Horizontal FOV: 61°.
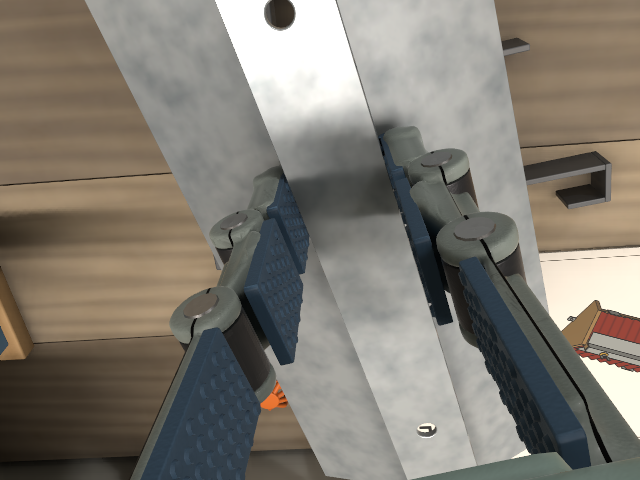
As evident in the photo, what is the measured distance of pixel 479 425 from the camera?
25.2 centimetres

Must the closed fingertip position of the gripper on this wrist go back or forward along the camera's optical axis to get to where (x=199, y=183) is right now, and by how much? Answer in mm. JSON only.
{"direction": "forward", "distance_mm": 40}

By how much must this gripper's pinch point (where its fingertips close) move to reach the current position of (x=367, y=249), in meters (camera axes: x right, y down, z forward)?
(0.008, 0.013, 0.015)

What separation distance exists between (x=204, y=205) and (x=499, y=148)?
114 mm

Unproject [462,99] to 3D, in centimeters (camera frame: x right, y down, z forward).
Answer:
(4.9, -4.9, 19.0)

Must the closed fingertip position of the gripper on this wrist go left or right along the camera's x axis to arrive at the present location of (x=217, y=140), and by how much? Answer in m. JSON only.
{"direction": "left", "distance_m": 0.044}

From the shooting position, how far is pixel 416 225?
12.1 centimetres

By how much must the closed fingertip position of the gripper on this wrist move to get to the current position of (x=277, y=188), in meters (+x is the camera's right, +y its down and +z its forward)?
(-0.021, -0.006, -0.001)

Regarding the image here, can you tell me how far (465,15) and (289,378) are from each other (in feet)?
0.564

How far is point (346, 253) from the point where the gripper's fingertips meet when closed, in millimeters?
22

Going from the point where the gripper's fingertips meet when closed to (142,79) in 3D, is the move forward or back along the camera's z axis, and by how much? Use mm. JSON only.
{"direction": "forward", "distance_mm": 22}

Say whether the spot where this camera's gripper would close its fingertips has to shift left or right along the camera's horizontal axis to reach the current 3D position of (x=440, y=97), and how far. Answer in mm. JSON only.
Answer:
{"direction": "right", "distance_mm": 33}

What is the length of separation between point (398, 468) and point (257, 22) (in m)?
0.215

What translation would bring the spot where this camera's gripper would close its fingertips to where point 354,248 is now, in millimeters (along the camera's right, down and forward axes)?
(4, 13, 15)

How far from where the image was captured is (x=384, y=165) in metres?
0.171

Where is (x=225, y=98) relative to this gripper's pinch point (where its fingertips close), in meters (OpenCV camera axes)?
(-0.039, -0.037, 0.014)

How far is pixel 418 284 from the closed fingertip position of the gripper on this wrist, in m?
0.043

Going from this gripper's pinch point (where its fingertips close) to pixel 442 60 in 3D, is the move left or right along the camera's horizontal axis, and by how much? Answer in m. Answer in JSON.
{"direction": "right", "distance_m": 0.033}

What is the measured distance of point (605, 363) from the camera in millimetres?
375

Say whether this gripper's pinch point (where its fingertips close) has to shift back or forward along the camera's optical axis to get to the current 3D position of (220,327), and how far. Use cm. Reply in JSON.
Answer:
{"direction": "back", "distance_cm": 5.5}
